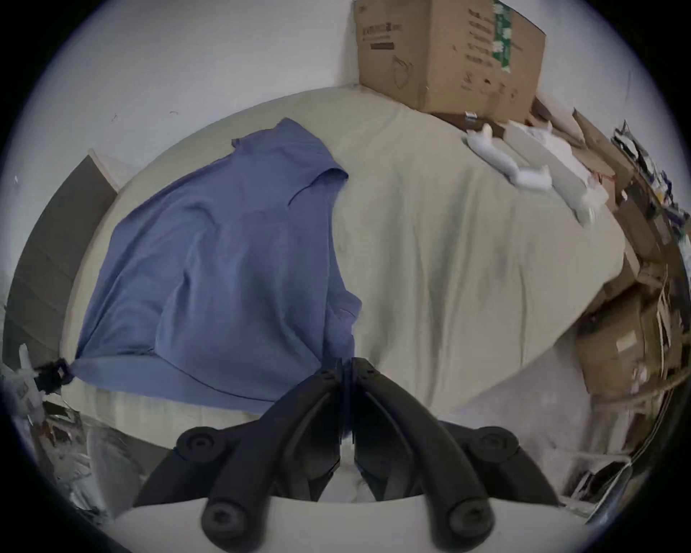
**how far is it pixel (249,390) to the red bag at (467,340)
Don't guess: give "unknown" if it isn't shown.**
unknown

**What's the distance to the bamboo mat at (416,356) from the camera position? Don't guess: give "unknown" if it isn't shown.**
unknown

**At what distance from the camera does pixel (509,178) appear?**
10.6 inches

**What is the distance between the blue shirt at (224,261) and pixel (517,251), measured point to point? Don't guess: give "unknown" if it isn't shown.**
13.9 inches

